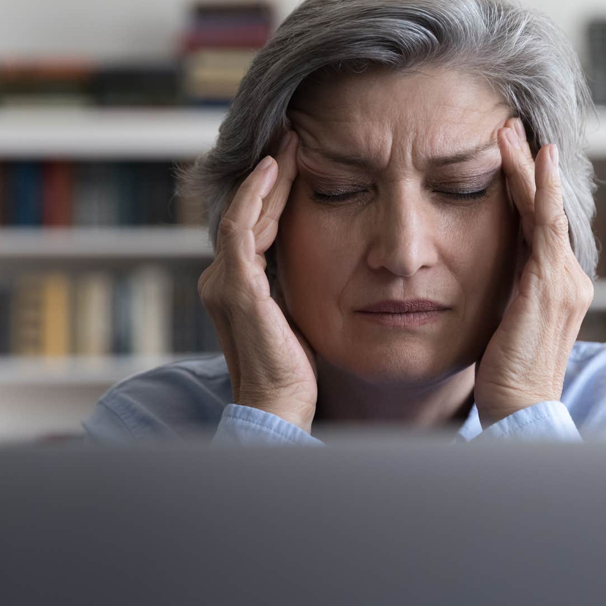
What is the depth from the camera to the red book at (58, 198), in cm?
309.2
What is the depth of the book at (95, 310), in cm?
304.9
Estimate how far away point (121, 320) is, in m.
3.053
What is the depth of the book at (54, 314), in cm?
303.6
